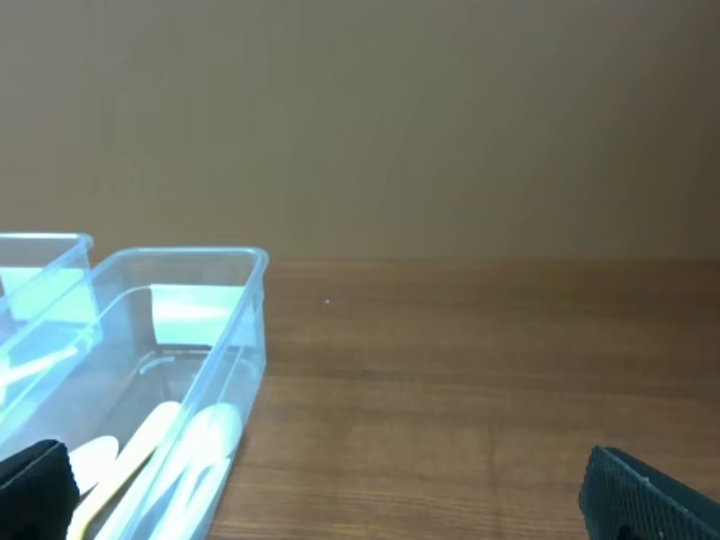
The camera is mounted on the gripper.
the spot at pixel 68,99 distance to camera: 568 millimetres
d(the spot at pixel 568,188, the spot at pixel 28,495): 596 millimetres
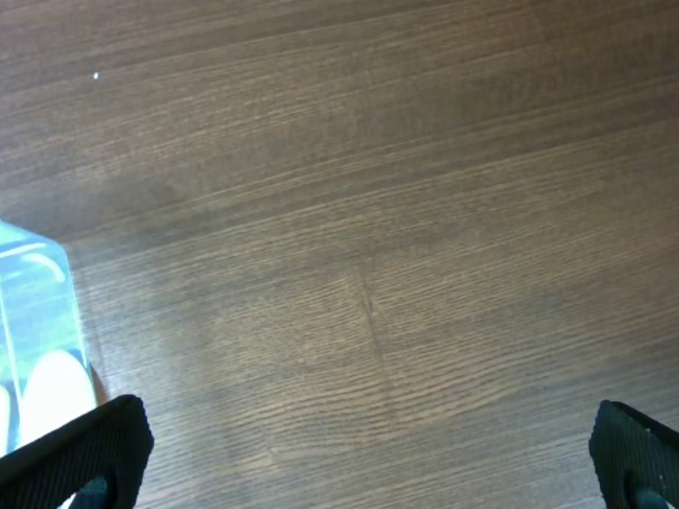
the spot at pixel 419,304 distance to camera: 275 millimetres
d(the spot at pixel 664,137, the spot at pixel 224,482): 347 millimetres
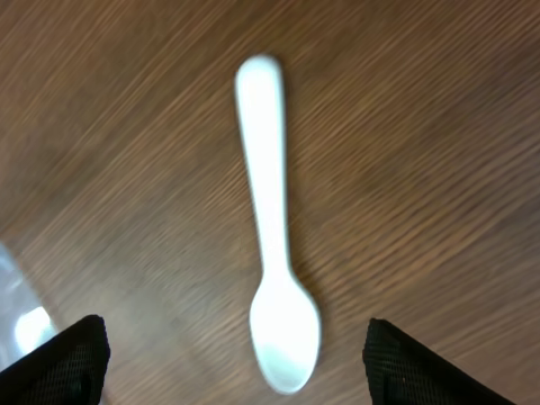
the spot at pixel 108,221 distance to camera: 207 millimetres
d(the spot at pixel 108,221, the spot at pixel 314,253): 120 millimetres
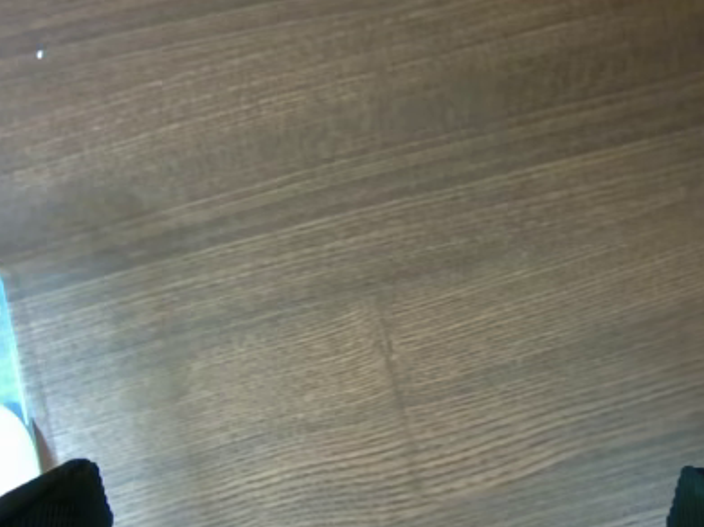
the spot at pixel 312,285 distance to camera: 285 millimetres
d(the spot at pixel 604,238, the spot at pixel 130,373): 238 millimetres
